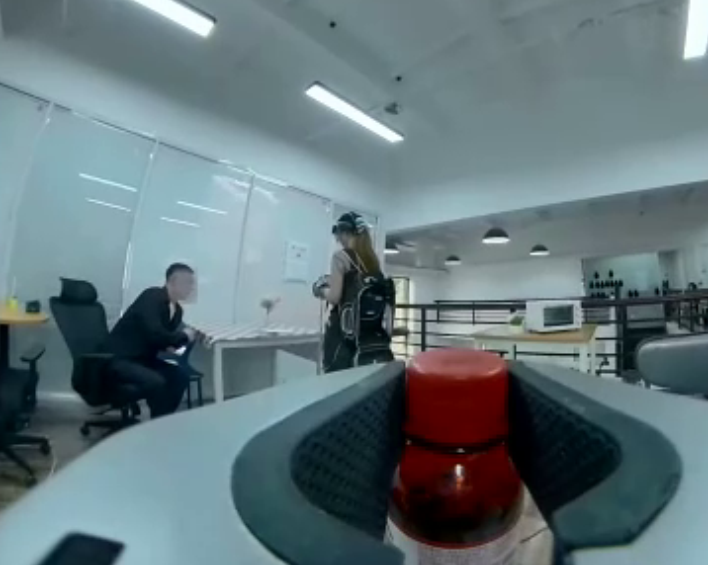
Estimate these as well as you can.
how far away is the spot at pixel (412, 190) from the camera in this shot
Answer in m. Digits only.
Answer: 4.41
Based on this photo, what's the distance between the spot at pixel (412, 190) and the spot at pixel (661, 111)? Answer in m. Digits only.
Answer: 3.59
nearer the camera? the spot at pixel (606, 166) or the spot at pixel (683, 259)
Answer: spot at pixel (606, 166)
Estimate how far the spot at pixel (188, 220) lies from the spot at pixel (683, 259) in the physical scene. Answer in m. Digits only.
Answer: 7.97
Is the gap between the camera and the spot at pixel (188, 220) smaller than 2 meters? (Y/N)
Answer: N
